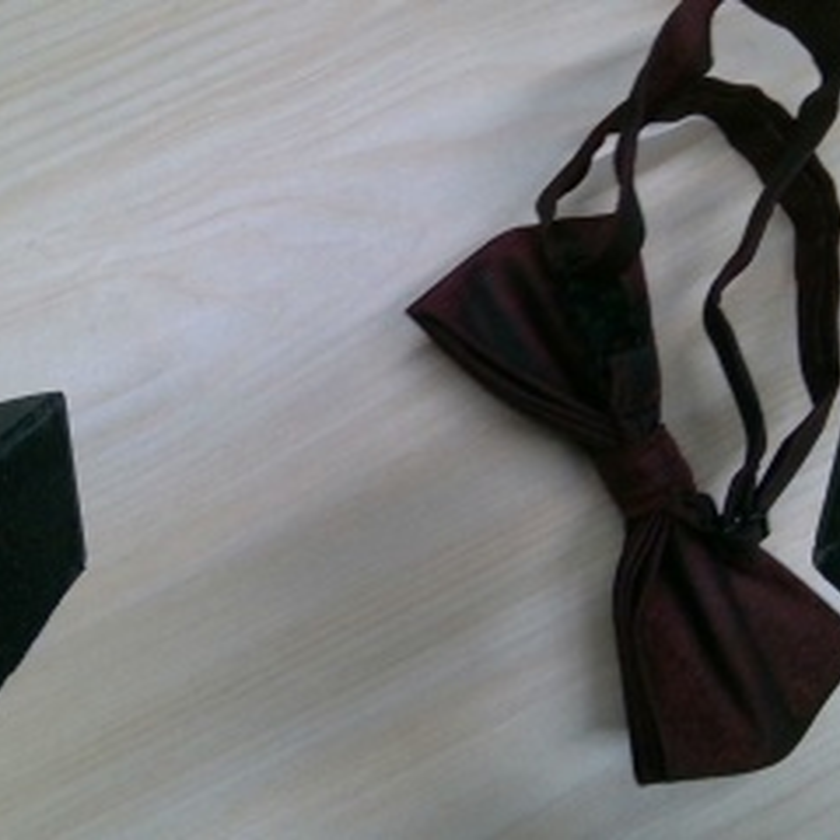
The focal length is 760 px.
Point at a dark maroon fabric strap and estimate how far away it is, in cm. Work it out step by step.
Position in the image: (736, 649)
Endpoints: (632, 740), (639, 78)
Size in pixels = √((639 − 632)² + (740 − 78)²) = 662 px
Physical size ≈ 13.0 cm
Distance = focal length × physical size ÷ size in pixels = 760 × 13.0 ÷ 662 = 14.9 cm
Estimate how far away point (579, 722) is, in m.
0.16
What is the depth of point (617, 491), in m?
0.16
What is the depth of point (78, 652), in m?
0.17
